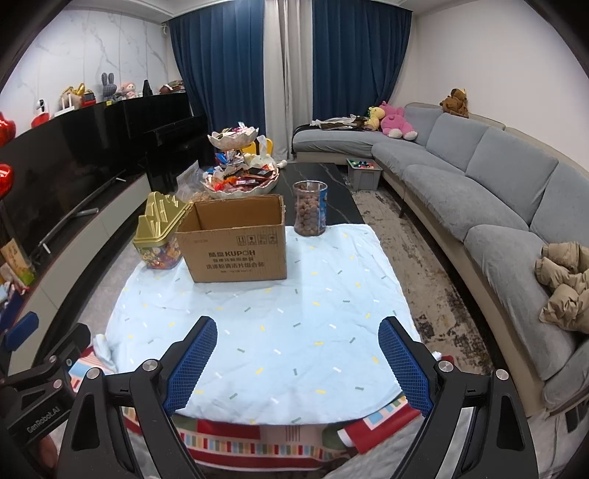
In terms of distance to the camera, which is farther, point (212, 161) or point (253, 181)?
point (212, 161)

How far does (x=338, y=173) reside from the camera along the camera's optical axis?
1.11 metres

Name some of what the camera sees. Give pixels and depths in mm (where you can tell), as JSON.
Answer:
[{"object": "grey corner sofa", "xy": [497, 192]}, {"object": "gold lid", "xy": [158, 235], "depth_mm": 514}, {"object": "pale blue cloth", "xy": [264, 324], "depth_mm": 436}, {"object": "tan garment", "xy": [563, 284]}, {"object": "open cardboard box", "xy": [235, 245], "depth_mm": 459}]

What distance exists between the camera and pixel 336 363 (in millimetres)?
364

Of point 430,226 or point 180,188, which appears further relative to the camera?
point 430,226

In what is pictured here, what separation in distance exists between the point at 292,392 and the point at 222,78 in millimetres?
3067

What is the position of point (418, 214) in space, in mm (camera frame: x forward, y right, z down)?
(1264, 750, -241)

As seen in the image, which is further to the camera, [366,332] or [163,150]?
[163,150]

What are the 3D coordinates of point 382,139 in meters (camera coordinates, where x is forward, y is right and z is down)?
(1.887, 0.815, -1.097)

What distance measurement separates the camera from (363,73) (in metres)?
2.06

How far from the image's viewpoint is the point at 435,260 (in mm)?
1164

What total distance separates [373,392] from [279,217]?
461mm

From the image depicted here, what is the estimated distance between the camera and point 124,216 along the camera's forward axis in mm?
1325

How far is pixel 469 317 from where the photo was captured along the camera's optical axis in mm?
832

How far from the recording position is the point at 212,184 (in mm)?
774

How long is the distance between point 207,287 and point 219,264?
78 millimetres

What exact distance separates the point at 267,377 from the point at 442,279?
3.567 ft

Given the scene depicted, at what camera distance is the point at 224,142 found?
2.364 feet
